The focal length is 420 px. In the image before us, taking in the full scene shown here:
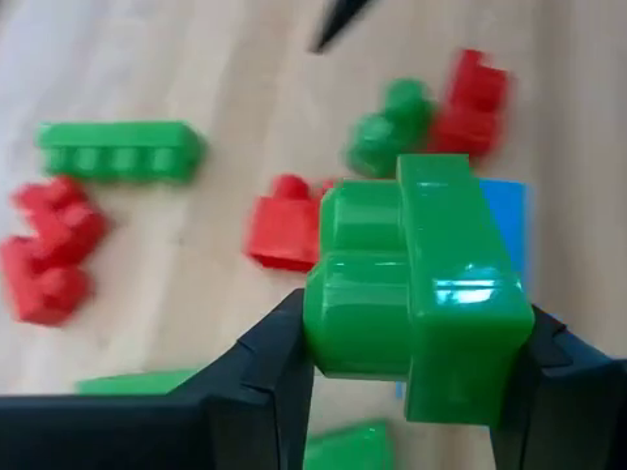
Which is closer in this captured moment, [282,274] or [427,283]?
[427,283]

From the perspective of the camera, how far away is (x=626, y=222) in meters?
0.239

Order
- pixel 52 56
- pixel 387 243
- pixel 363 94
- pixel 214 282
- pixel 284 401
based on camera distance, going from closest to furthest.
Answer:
1. pixel 284 401
2. pixel 387 243
3. pixel 214 282
4. pixel 363 94
5. pixel 52 56

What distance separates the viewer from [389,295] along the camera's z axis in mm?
76

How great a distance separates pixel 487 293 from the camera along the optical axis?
2.81 inches

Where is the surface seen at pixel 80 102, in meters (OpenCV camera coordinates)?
(-0.204, -0.116, 0.376)

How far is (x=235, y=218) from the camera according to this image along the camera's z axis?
0.299 m

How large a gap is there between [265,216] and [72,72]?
27.1 centimetres

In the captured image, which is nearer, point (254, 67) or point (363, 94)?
point (363, 94)

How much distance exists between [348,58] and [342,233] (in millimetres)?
267

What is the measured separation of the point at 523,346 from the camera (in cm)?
6.8

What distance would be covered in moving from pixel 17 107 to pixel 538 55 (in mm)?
439

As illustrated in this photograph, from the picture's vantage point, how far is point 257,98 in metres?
0.332

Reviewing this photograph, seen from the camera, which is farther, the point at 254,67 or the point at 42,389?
the point at 254,67

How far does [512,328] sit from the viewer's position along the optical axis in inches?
2.66

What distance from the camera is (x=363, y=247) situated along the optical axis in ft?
0.317

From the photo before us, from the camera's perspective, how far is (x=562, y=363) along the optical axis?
0.199ft

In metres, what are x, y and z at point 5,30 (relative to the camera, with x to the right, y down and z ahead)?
(-0.311, -0.207, 0.436)

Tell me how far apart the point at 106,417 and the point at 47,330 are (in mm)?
322

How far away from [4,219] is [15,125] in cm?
9.4

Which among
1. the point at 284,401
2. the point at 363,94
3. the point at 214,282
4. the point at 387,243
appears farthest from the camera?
the point at 363,94

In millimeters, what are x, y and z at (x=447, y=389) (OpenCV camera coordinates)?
(24, 28, 76)

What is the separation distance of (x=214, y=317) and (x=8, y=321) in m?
0.163
